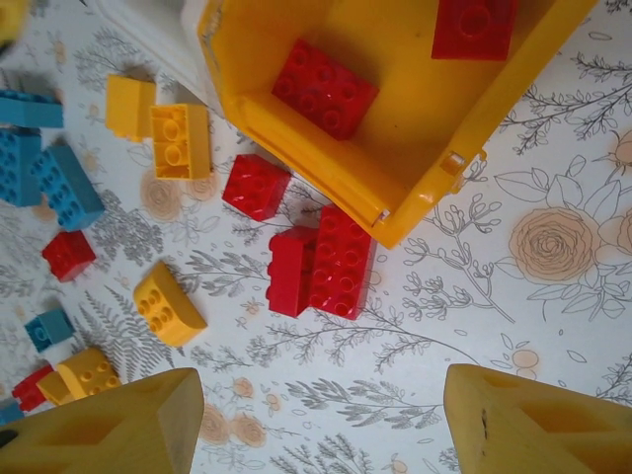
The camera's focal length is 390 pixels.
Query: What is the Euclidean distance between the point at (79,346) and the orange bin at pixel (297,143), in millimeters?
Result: 330
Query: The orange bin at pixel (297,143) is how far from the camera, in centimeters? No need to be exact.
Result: 19
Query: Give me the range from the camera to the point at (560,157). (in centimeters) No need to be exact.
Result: 18
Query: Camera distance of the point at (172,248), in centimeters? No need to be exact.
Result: 30
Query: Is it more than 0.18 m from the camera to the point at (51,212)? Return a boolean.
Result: true
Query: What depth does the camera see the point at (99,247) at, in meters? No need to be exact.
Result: 0.33
